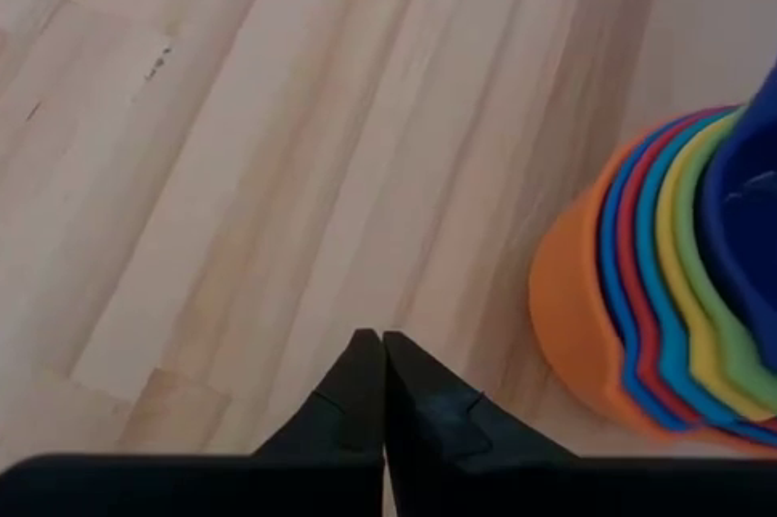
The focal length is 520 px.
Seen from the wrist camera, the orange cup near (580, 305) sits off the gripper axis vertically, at 5 mm up.
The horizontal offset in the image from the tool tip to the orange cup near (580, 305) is 47 mm right.
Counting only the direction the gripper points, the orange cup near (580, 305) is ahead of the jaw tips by 19 mm.
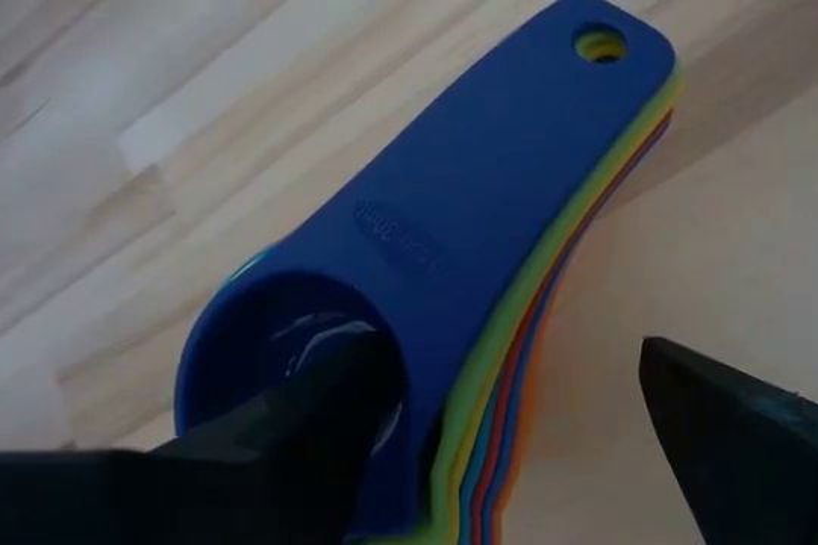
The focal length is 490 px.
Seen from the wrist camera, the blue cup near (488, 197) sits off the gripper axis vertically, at 39 mm up.
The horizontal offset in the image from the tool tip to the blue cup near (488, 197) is 8 mm left.
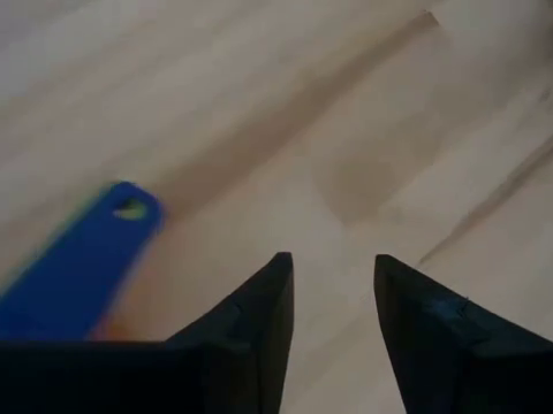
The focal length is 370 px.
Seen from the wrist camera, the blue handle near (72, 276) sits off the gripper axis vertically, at 20 mm down.
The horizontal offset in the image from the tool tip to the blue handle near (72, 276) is 104 mm left.
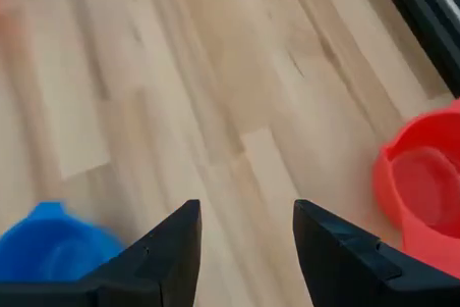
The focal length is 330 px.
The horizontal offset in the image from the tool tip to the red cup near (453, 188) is 147 mm right.
